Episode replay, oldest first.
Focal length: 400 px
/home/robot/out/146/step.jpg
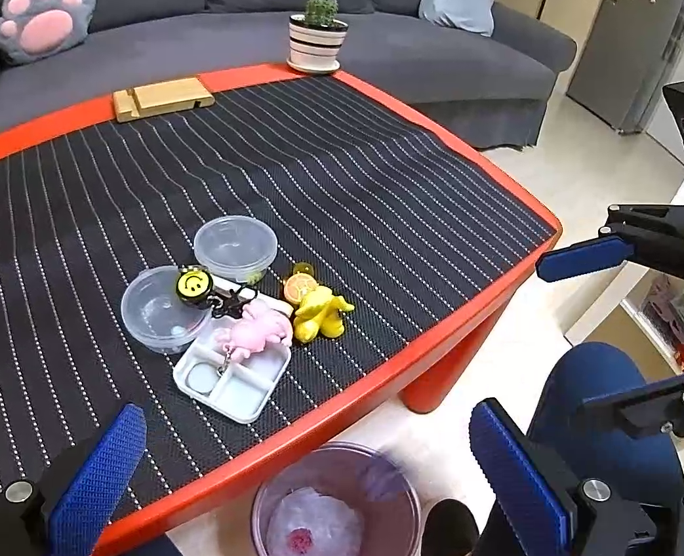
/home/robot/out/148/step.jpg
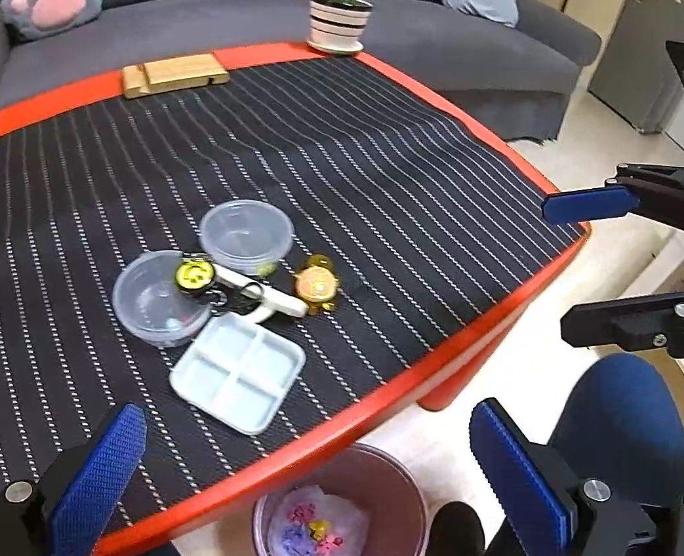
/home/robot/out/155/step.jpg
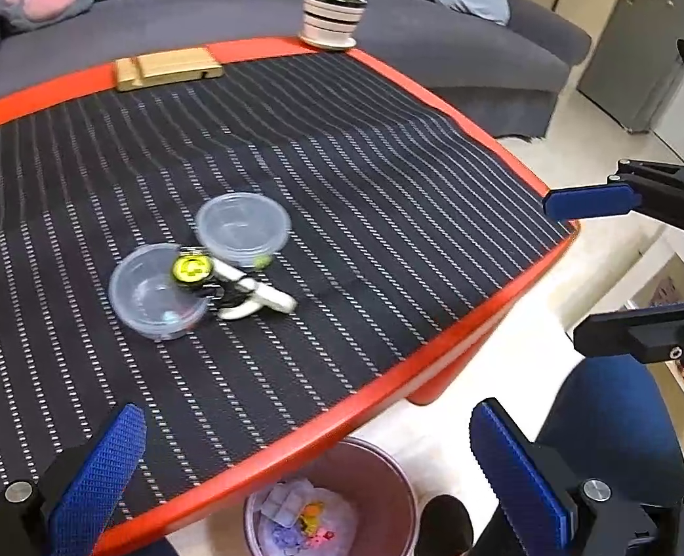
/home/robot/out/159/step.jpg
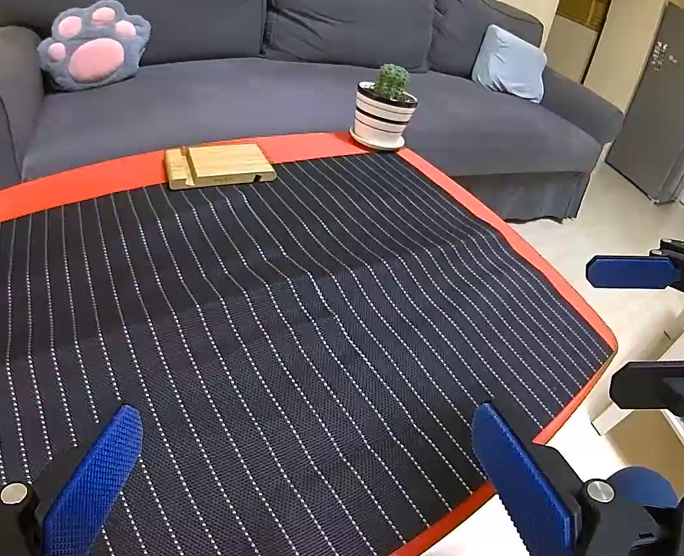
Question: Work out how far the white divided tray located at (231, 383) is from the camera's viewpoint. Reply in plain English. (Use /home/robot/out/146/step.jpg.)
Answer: Roughly 0.226 metres.

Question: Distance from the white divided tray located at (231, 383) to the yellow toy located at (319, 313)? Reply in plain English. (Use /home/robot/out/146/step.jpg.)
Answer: Somewhere around 0.071 metres.

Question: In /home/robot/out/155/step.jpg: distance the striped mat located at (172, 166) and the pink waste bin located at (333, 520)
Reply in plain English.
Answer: I'd say 0.553 metres.

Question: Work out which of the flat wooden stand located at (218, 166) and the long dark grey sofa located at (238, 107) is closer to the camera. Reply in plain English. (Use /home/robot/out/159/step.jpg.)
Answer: The flat wooden stand, by the look of it.

